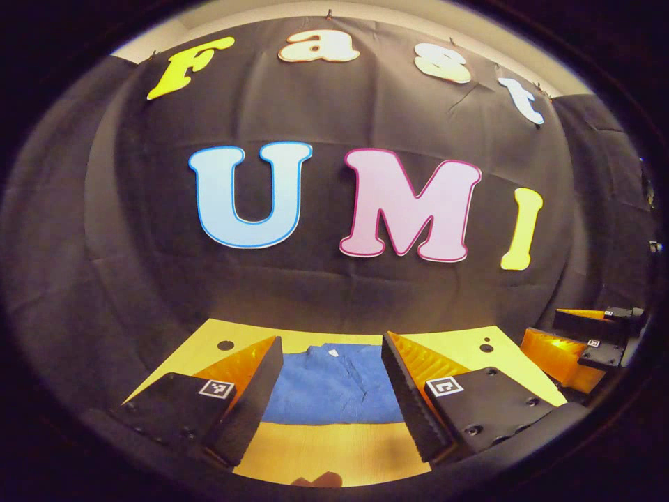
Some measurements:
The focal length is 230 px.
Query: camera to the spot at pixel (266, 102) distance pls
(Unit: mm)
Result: 336 mm.
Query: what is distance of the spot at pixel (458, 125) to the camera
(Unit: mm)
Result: 353 mm.
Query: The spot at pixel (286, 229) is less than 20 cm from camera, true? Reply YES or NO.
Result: NO.
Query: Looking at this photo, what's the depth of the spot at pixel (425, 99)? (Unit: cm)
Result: 33.7 cm.
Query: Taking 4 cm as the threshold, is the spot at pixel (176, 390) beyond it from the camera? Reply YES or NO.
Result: YES.
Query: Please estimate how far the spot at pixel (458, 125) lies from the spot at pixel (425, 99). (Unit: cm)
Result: 9.5 cm.
